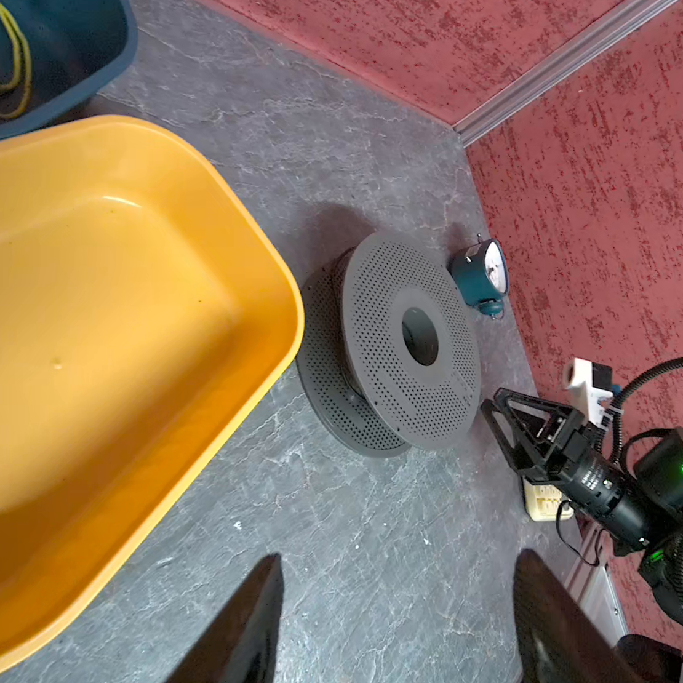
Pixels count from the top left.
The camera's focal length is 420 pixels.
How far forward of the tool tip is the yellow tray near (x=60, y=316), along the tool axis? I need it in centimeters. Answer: It's 16.0cm.
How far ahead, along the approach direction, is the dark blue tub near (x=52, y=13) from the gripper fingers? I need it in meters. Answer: 0.259m.
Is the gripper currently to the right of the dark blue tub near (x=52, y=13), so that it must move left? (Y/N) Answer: Y
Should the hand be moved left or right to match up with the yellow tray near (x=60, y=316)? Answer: Left for the yellow tray near (x=60, y=316).
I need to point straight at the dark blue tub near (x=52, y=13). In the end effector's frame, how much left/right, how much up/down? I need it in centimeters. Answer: Move 21.2cm left and 14.1cm up.
